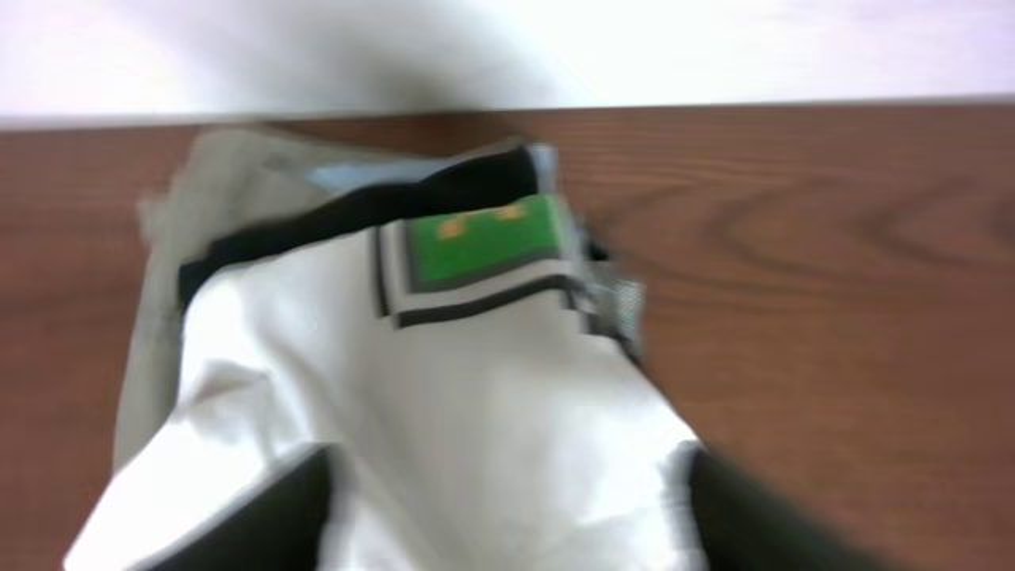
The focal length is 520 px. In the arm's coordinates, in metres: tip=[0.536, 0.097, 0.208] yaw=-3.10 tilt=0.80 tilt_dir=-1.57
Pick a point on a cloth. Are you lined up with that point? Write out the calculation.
Cloth: at (397, 346)
Going straight down, the gripper lands at: (497, 468)
Offset right in the picture ≈ -0.039 m
Offset up in the picture ≈ 0.044 m
Picture right, in the arm's axes = (cos(yaw), sin(yaw)) = (cos(-3.10), sin(-3.10)) = (-0.999, -0.042)
Picture up, in the arm's axes = (-sin(yaw), cos(yaw)) = (0.042, -0.999)
Move = offset right * picture right + offset up * picture up = -0.039 * (-0.999, -0.042) + 0.044 * (0.042, -0.999) = (0.041, -0.042) m
Goal = tip + move = (0.536, 0.097) + (0.041, -0.042) = (0.577, 0.055) m
Length of the move = sqrt(0.041^2 + (-0.042)^2) = 0.059 m
Lined up (within 0.02 m)? 0.059 >= 0.02, so no
